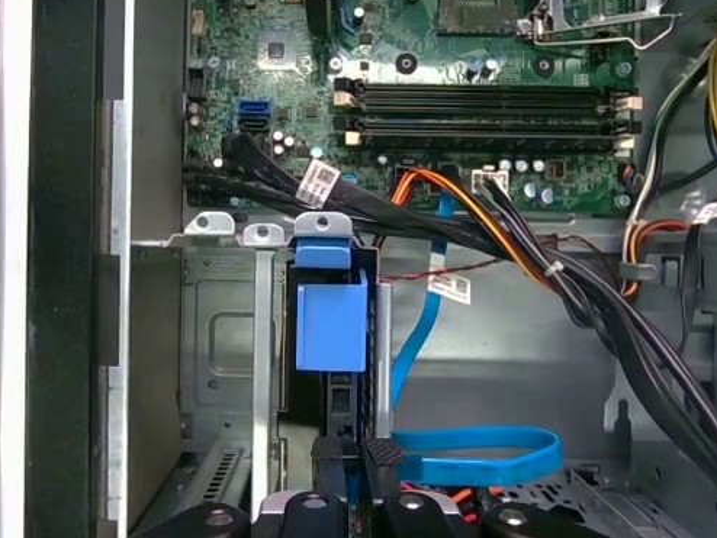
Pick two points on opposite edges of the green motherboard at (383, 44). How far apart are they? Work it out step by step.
Actual size ≈ 24.5 cm
Edge pixels: (190, 37), (634, 54)
Apparent size = √((634 - 190)² + (54 - 37)²) = 444 px
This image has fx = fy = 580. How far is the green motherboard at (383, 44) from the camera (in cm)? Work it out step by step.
Depth = focal length × actual size / apparent size = 580 × 24.5 / 444 = 32.0 cm
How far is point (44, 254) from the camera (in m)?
0.160
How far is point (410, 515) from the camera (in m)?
0.104
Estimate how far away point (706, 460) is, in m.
0.202
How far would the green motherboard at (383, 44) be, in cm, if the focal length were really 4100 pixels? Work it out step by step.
Depth = focal length × actual size / apparent size = 4100 × 24.5 / 444 = 226.2 cm
